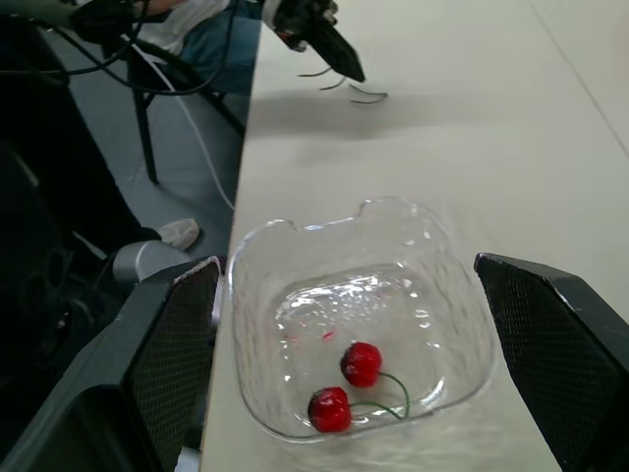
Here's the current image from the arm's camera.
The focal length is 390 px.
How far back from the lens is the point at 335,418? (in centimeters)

Approximately 25.0 centimeters

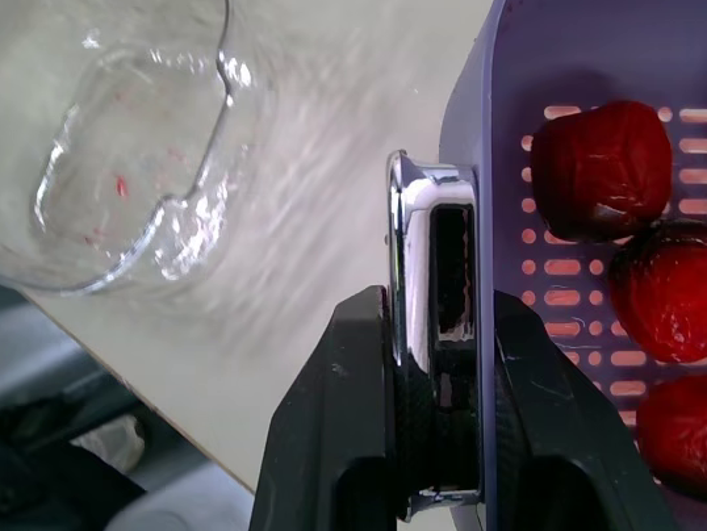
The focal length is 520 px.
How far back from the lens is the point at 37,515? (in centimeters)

Approximately 38.9 centimeters

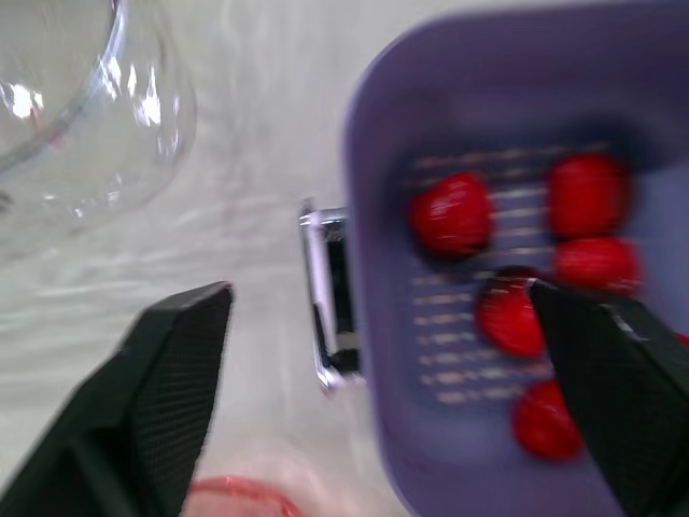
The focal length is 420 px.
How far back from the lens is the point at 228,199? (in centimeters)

Approximately 16.1 centimeters

